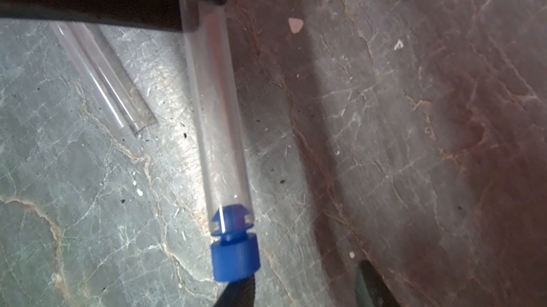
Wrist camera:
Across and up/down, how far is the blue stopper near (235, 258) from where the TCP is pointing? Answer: left 2.2cm, up 1.9cm
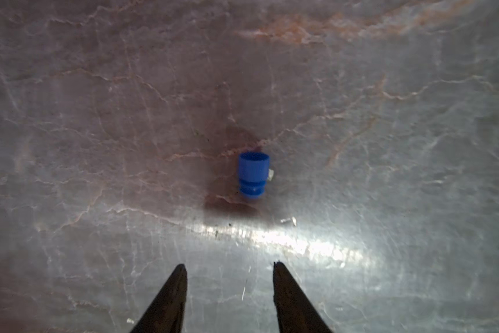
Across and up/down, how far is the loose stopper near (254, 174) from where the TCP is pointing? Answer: right 1.1cm, up 4.1cm
